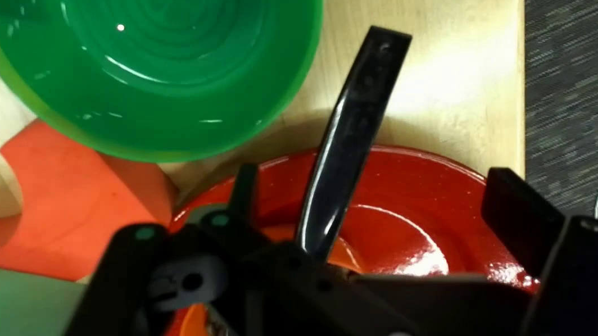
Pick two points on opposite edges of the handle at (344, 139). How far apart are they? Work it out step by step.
Actual size: about 1.8 cm
Edge pixels: (325, 132), (369, 149)
Size in the image = sqrt((369 - 325)^2 + (149 - 132)^2) = 47 px
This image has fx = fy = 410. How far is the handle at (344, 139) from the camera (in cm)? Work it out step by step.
Distance = focal length * actual size / size in the image = 410 * 1.8 / 47 = 15.7 cm
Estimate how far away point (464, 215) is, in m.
0.237
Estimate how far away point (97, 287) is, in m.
0.086
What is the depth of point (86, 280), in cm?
21.1
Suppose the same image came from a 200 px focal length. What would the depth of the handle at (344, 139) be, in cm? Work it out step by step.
Distance = focal length * actual size / size in the image = 200 * 1.8 / 47 = 7.7 cm
